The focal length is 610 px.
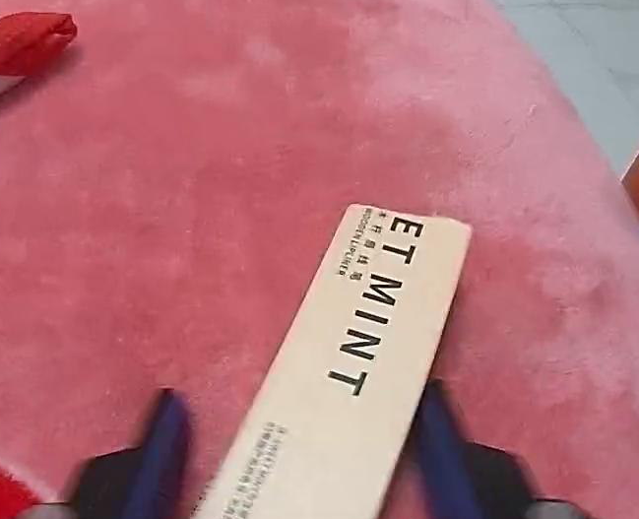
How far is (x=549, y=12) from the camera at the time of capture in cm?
110.2

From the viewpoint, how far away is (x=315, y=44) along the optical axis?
0.586 ft

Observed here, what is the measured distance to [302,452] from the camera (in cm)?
9.4

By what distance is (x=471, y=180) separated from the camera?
15.7cm

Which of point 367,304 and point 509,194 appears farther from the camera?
point 509,194

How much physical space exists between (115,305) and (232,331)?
0.03 meters

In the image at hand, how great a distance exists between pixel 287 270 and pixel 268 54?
77mm

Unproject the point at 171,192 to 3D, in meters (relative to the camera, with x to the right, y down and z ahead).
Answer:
(-0.035, -0.016, 0.141)

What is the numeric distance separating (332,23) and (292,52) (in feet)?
0.07

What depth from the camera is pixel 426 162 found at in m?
0.16

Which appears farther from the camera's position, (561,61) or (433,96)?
(561,61)

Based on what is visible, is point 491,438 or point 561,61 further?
point 561,61

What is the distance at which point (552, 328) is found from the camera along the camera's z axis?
0.441 feet

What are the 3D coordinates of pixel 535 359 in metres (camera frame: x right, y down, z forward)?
(0.048, 0.022, 0.127)

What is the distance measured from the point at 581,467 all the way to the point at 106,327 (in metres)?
0.10

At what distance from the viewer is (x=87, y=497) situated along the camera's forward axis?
83mm

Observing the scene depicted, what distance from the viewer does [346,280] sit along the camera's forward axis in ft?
0.37

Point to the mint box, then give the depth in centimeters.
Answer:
(331, 444), 9.5 centimeters
